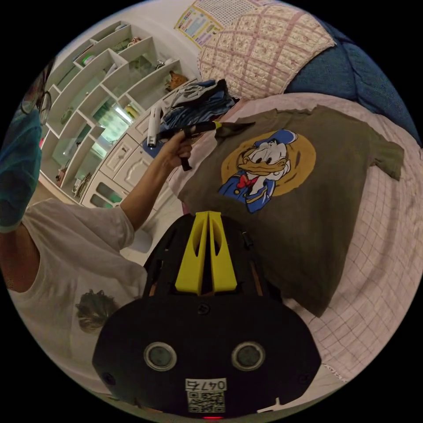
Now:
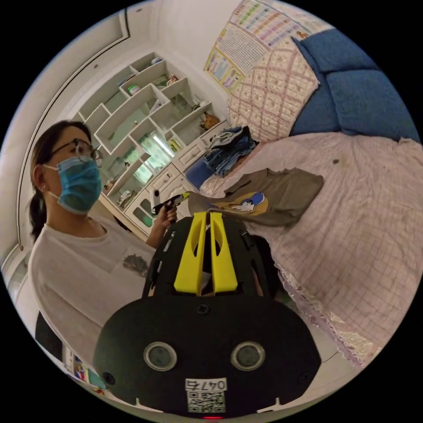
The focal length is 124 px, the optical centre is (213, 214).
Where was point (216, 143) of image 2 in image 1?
[179, 100]
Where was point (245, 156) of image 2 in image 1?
[220, 116]
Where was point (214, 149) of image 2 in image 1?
[176, 107]
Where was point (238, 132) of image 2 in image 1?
[211, 87]
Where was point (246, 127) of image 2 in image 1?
[223, 80]
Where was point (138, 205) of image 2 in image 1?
[94, 192]
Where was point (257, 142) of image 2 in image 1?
[237, 100]
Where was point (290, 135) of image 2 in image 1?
[286, 91]
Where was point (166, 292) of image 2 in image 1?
on the gripper
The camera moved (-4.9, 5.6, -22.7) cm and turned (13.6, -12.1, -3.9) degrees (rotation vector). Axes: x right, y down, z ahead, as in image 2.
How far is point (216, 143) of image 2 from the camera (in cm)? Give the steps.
Match in image 1: (179, 100)
Lens distortion: too large to triangulate
Depth by eye ≈ 86.5 cm
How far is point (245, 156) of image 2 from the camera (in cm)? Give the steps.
Match in image 1: (220, 116)
Lens distortion: too large to triangulate
Depth by eye ≈ 89.4 cm
